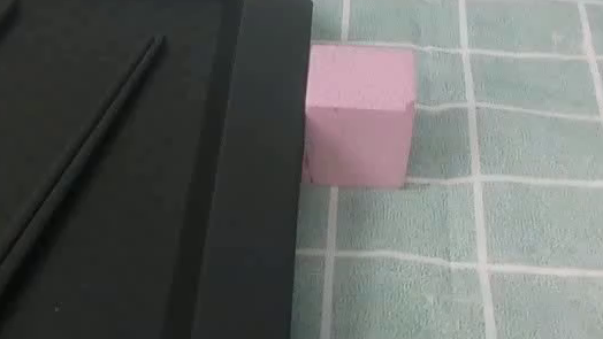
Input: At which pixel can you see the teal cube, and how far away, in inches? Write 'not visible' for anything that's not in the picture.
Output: not visible
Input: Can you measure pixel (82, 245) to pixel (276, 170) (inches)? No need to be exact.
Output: Somewhere around 3 in.
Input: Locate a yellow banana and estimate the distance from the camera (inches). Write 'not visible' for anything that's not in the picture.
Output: not visible
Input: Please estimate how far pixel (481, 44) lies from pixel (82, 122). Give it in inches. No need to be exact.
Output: It's about 6 in.
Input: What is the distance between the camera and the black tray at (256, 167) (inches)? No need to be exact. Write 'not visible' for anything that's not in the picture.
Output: The black tray at (256, 167) sits about 12 in away.
